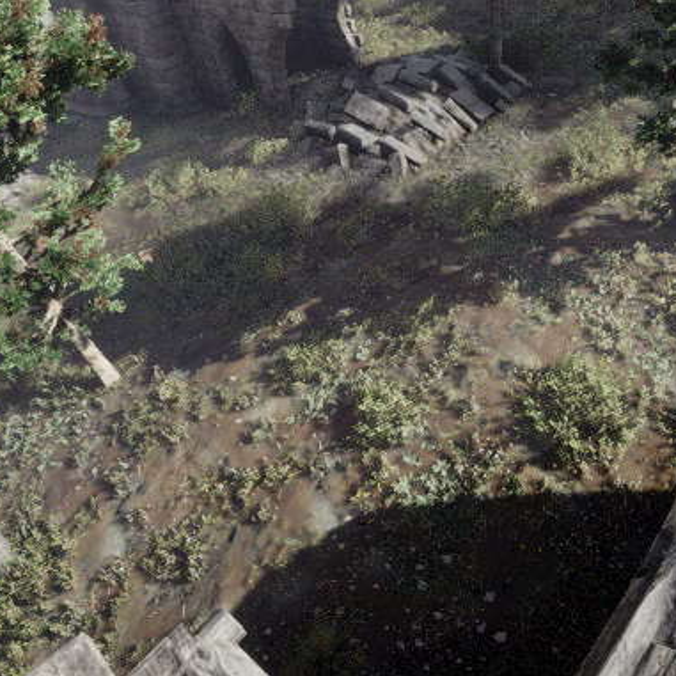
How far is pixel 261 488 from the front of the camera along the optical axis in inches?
371

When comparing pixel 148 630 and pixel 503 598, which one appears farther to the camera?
pixel 148 630

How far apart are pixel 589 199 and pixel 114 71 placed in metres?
9.05

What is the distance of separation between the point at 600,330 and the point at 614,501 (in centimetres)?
317

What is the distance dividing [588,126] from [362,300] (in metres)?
7.48

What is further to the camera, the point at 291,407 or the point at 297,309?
the point at 297,309

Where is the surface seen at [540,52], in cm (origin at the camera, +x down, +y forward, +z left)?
(-874, 1682, -623)

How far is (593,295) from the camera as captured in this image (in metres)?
9.79

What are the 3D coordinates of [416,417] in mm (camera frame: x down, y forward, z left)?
(1289, 9027, -1294)

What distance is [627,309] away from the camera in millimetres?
9502

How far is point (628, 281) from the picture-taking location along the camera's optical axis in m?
9.90

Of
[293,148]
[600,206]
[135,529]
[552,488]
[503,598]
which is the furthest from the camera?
[293,148]

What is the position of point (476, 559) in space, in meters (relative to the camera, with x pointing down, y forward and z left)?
(3.01, 7.42, -1.89)

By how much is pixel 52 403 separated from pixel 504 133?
482 inches

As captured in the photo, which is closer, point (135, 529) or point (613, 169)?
point (135, 529)

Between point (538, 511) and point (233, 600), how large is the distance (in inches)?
173

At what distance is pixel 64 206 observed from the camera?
10.3 m

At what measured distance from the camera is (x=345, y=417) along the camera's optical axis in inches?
384

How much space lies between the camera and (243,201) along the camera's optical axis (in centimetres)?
1610

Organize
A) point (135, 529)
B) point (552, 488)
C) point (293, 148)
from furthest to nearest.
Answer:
point (293, 148)
point (135, 529)
point (552, 488)

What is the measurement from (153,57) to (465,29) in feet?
35.0

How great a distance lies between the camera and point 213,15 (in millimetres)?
18713

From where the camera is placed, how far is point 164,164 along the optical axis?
19.5 m
